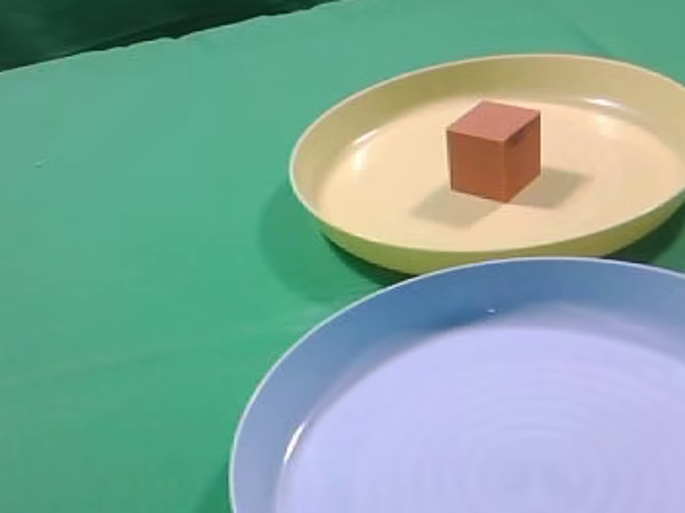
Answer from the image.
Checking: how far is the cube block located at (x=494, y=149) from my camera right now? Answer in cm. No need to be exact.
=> 44 cm
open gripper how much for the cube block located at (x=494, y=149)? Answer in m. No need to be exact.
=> 0.04 m
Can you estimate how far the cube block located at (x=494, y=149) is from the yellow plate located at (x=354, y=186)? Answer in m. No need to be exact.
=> 0.08 m
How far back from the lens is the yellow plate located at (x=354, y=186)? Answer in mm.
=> 489 mm
